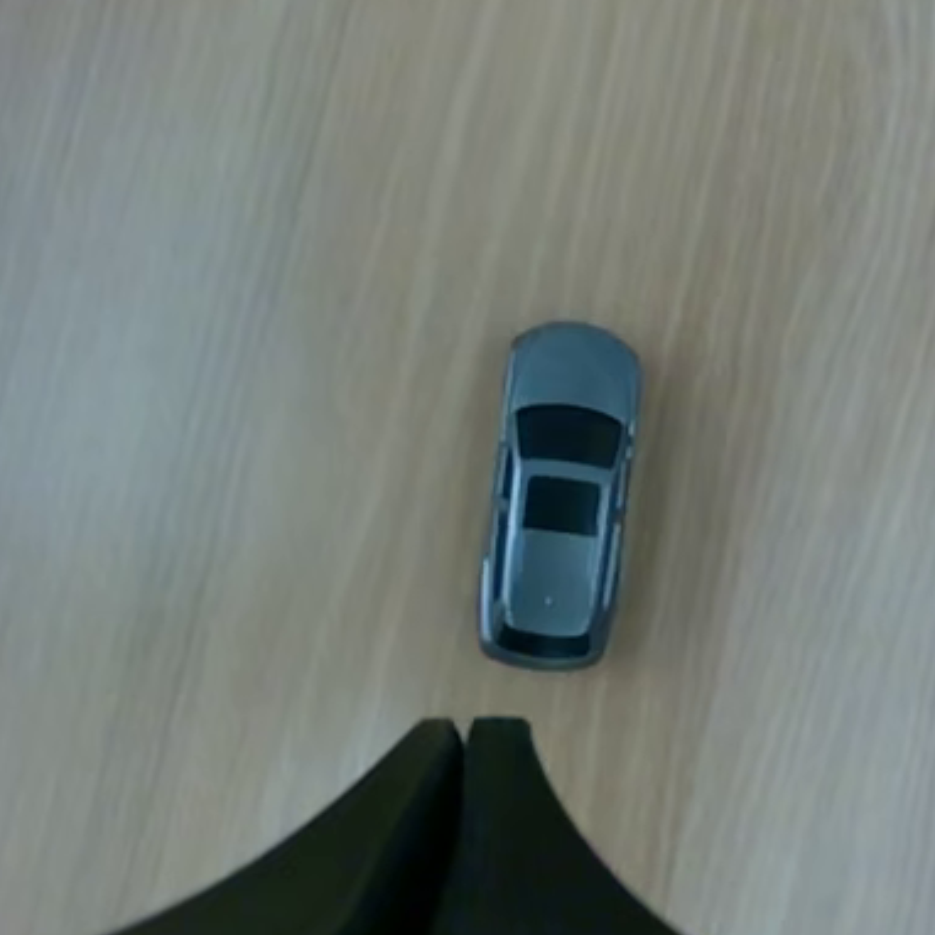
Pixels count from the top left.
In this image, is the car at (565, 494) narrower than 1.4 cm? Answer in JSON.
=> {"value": false}
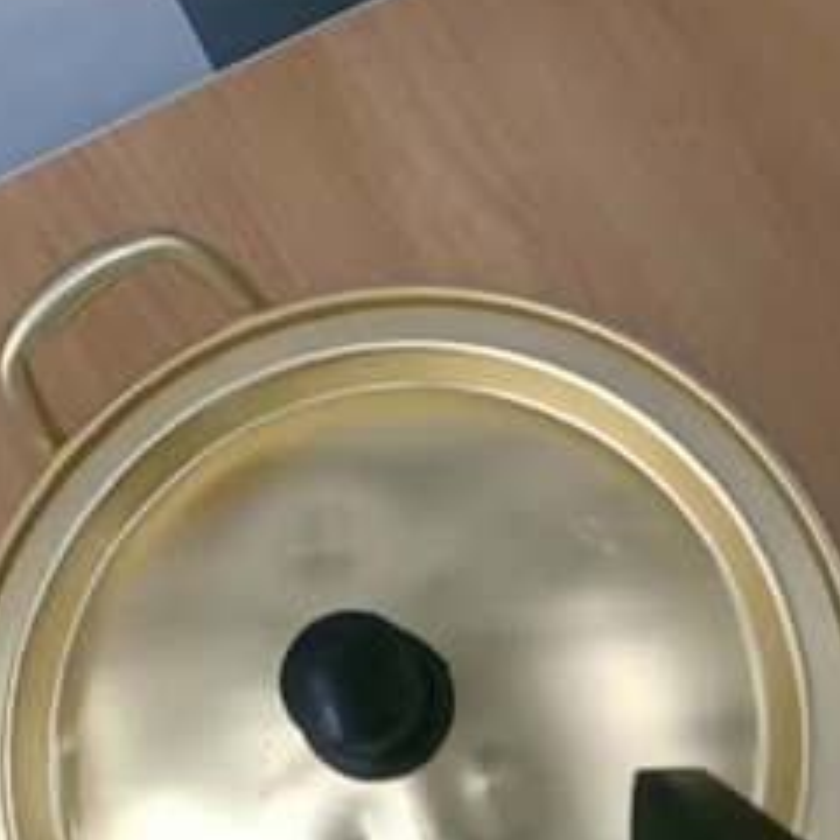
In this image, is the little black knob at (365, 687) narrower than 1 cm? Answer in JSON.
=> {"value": false}
